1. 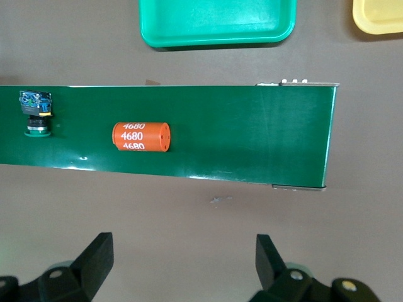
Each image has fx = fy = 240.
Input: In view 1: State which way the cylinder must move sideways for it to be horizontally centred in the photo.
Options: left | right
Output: right
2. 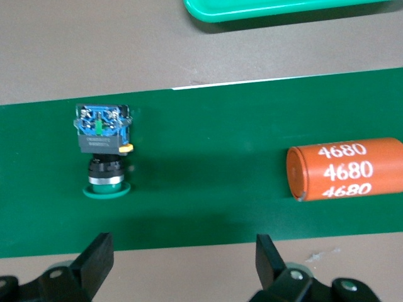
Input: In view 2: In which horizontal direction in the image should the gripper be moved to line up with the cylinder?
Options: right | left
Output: right
